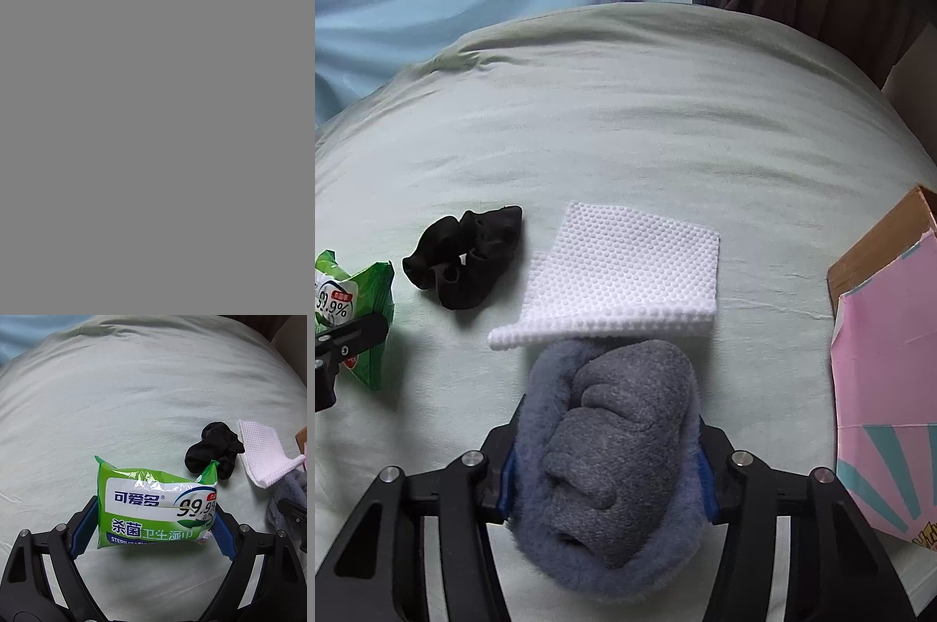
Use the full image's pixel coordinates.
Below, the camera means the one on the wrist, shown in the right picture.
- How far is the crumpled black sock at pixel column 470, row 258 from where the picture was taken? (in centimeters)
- Maybe 13.9 cm.
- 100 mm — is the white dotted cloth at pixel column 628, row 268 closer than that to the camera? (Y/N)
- N.
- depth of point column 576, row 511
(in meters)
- I'd estimate 0.063 m.
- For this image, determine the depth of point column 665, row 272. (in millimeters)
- Depth: 157 mm.
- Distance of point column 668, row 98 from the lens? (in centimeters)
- 21.2 cm from the camera.
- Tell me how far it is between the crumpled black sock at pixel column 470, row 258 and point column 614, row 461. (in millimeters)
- Somewhere around 126 mm.
